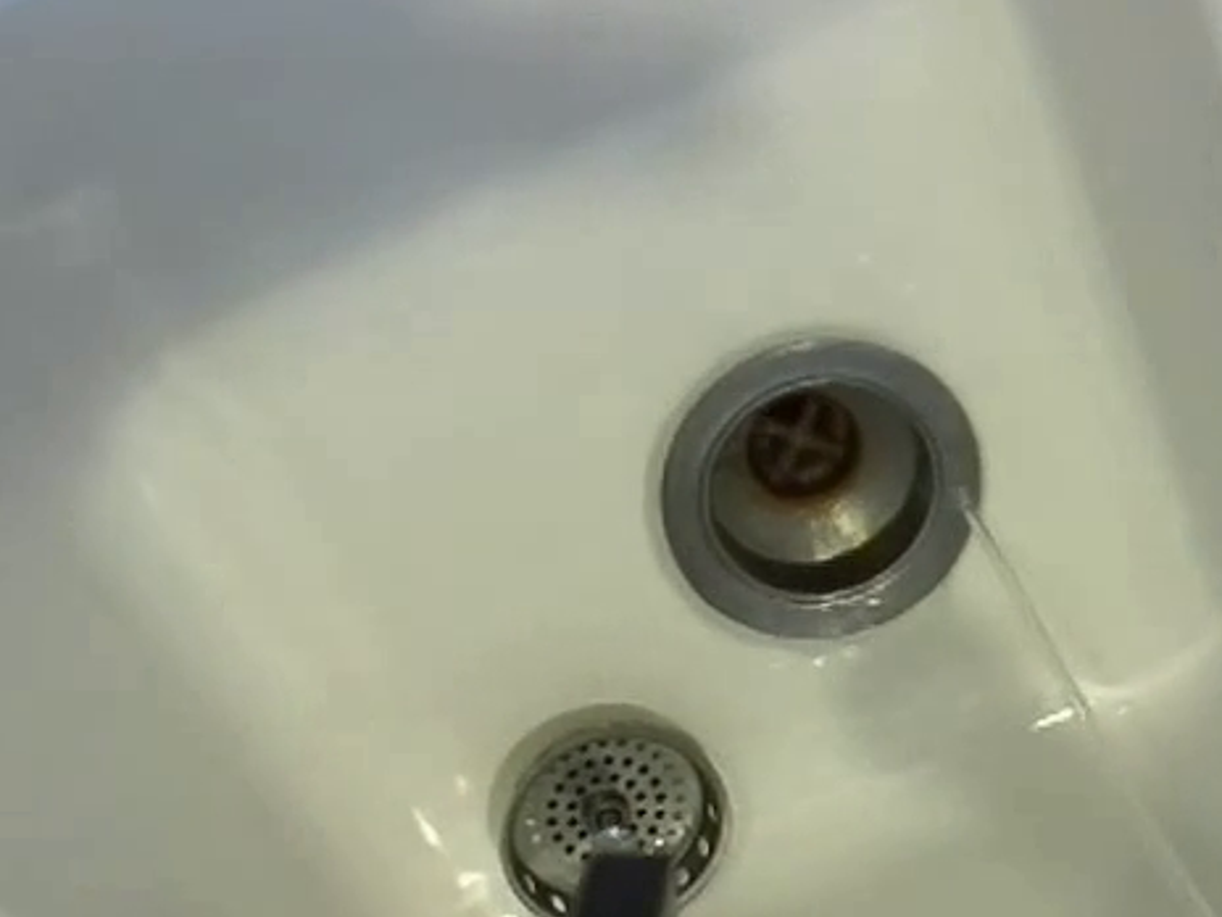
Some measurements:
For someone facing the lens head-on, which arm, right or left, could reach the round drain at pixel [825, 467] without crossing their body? left
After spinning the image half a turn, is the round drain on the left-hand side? yes
